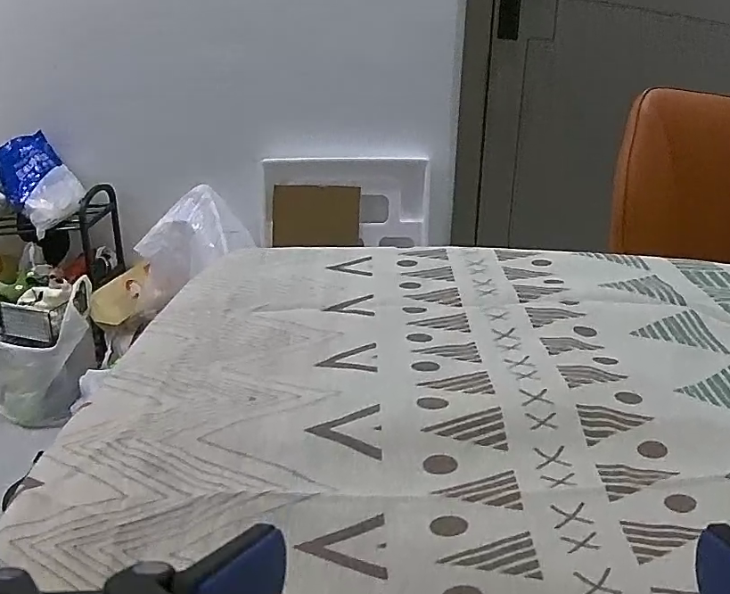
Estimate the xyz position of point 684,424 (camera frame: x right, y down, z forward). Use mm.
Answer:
(194, 76, 366)

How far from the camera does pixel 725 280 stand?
0.576 m

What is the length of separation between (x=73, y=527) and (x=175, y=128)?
1.666m

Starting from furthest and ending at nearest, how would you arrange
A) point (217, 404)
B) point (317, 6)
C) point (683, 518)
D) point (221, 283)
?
point (317, 6), point (221, 283), point (217, 404), point (683, 518)

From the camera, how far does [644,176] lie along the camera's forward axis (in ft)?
2.569

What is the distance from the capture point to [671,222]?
801 millimetres

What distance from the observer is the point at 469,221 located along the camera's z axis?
6.095 feet

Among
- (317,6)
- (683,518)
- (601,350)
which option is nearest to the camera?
(683,518)

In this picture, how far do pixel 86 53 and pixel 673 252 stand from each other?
1.670m

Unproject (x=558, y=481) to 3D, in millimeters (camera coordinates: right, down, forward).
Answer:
(102, 98, 333)

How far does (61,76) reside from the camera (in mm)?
1752

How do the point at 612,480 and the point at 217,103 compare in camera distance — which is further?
the point at 217,103

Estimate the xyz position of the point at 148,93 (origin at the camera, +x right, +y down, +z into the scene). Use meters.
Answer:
(-0.634, -0.584, 1.770)

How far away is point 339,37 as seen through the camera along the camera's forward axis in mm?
1686

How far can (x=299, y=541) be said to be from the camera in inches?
11.77

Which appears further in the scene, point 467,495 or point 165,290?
point 165,290

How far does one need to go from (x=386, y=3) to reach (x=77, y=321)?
113.8cm

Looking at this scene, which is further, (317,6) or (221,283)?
(317,6)

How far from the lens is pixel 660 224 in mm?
789

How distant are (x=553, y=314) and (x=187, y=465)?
30.1 centimetres

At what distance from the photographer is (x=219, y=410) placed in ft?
1.303

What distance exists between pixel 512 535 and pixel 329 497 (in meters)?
0.095

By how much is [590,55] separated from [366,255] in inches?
52.26
